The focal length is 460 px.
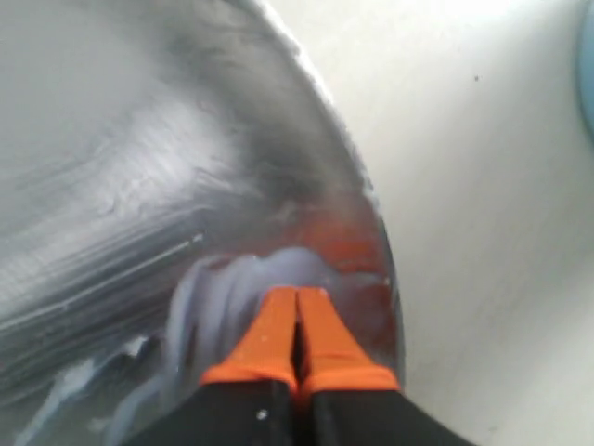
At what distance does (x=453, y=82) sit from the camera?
14.0 centimetres

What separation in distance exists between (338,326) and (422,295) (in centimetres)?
5.5

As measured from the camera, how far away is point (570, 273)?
0.161 meters

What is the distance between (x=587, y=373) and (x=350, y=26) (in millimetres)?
148

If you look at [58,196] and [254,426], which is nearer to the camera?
[254,426]

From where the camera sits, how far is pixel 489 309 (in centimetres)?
15.0

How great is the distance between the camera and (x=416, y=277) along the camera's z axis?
141 millimetres

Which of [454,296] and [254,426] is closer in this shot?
[254,426]

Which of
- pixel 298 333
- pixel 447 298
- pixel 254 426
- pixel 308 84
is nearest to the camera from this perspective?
pixel 254 426

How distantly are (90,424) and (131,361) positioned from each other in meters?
0.017

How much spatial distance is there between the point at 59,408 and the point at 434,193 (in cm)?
11.6

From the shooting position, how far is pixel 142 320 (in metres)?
0.115

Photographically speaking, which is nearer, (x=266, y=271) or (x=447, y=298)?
(x=266, y=271)

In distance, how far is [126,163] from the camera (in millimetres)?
111

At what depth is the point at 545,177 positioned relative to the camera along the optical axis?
15.4cm

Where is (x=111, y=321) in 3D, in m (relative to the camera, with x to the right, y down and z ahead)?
(-0.045, 0.029, 0.113)

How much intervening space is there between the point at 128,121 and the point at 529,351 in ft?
0.479

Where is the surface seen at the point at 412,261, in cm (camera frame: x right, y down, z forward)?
(3.6, 1.8, 14.0)

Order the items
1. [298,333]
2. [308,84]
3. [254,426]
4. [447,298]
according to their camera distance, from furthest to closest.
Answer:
[447,298] > [308,84] > [298,333] > [254,426]

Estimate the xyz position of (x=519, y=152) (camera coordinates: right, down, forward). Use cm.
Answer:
(7.3, -1.6, 15.0)

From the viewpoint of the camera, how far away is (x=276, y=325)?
0.309ft

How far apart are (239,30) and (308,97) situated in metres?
0.024

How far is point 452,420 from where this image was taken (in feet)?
0.486
